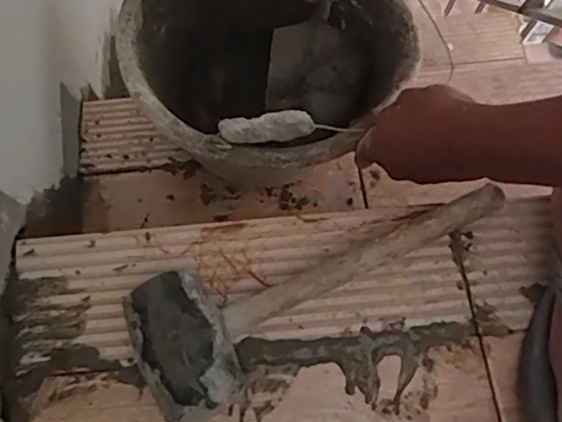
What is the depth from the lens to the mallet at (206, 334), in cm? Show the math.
Opposite edges: (139, 370), (501, 189)
True span across the view ≈ 28.8 cm
Span in the image = √((501 - 139)² + (370 - 189)²) = 405 px
Focal length ≈ 570 px
Depth = focal length · true span / span in the image = 570 · 28.8 / 405 = 40.5 cm
